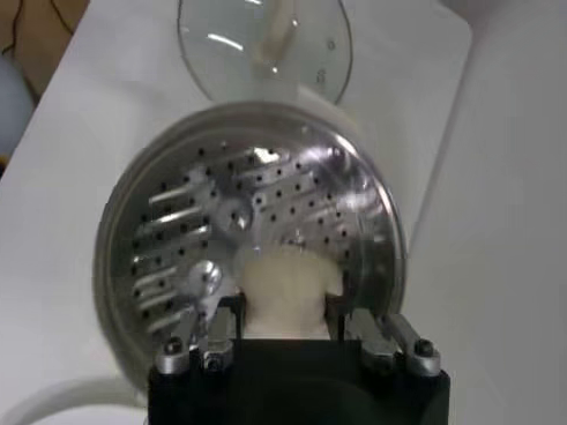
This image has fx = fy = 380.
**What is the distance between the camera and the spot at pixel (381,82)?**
65.3 centimetres.

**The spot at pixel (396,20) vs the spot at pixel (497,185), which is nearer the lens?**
The spot at pixel (497,185).

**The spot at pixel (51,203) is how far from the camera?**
47.3 centimetres.

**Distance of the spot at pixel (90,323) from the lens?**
48.1 centimetres.

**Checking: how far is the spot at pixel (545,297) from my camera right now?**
43.0 centimetres.

